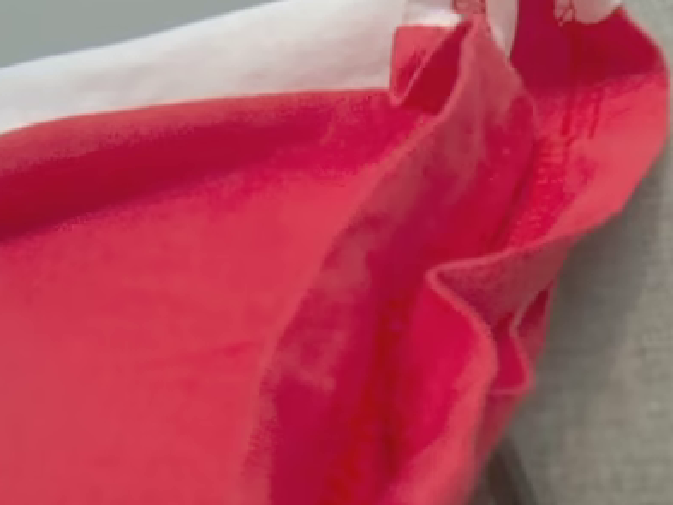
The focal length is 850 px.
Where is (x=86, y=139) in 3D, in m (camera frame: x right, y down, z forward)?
(-0.044, -0.020, 0.161)

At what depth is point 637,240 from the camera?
0.13m

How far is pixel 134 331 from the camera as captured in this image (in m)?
0.14

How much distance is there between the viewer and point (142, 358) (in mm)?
135

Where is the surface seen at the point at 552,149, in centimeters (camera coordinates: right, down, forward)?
(3.4, -1.6, 13.6)

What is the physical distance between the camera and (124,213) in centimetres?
16.4

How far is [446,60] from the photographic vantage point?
0.461ft

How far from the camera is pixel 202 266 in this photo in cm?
14.6

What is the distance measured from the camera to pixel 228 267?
14.4 cm

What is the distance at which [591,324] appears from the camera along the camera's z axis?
11.8 cm

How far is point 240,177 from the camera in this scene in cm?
15.8

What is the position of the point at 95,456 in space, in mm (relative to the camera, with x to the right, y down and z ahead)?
(-34, 29, 121)
